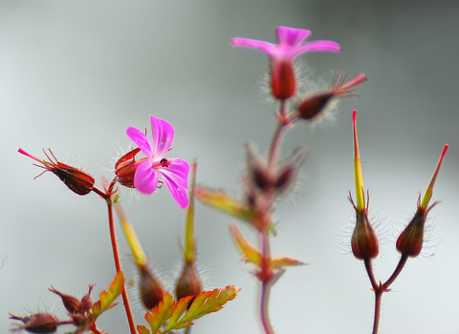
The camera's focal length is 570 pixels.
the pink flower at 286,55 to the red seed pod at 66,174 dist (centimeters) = 4
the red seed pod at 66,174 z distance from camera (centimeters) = 8
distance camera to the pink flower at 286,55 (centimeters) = 8
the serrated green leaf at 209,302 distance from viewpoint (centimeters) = 8
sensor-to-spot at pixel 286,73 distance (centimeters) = 8
